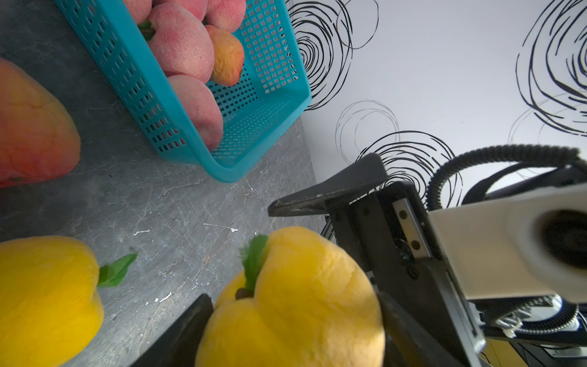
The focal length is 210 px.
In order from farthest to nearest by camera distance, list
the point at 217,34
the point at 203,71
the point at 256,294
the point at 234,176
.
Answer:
the point at 217,34, the point at 203,71, the point at 234,176, the point at 256,294

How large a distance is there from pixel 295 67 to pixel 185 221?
0.347 meters

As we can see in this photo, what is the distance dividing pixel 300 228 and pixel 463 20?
2.274 feet

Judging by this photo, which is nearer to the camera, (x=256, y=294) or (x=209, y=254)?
(x=256, y=294)

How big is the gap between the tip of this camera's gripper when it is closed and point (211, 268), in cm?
22.8

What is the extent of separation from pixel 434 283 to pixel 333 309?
85 millimetres

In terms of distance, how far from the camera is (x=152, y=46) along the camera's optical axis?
21.3cm

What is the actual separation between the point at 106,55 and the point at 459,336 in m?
0.323

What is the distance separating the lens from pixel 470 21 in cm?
49.0

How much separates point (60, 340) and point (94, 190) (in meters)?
0.118

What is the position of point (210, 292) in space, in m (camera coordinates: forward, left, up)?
(0.280, 0.110, -0.137)

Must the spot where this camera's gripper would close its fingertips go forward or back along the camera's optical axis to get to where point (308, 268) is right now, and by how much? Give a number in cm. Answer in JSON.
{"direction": "back", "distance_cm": 2.3}

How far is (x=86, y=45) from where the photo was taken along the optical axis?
191 mm

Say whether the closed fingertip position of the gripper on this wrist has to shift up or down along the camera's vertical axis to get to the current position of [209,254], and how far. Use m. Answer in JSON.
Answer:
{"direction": "down", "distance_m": 0.040}

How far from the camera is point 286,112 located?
35.3cm

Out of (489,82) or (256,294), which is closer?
(256,294)

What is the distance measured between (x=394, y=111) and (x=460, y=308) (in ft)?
1.939

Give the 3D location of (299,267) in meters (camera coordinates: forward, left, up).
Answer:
(0.073, -0.003, -0.027)

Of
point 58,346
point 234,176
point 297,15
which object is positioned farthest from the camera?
point 297,15

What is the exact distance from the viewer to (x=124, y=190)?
209mm

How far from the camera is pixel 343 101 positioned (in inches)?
25.47

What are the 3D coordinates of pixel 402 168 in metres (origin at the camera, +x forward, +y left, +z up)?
(0.627, -0.340, 0.049)

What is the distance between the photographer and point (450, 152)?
1.871 ft

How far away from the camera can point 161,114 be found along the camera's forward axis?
0.602 ft

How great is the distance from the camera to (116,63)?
180mm

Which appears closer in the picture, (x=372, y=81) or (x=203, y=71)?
(x=203, y=71)

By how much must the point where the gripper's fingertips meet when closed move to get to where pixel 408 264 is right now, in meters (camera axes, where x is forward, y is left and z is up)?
(0.036, -0.075, 0.003)
